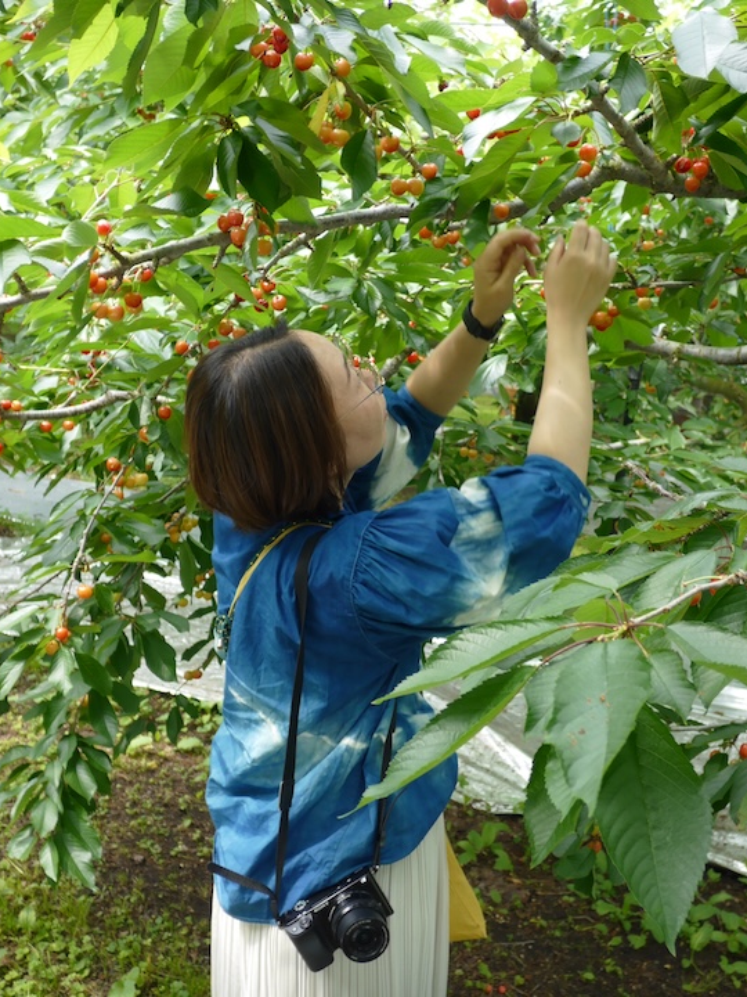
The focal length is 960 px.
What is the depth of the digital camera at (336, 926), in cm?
131.5
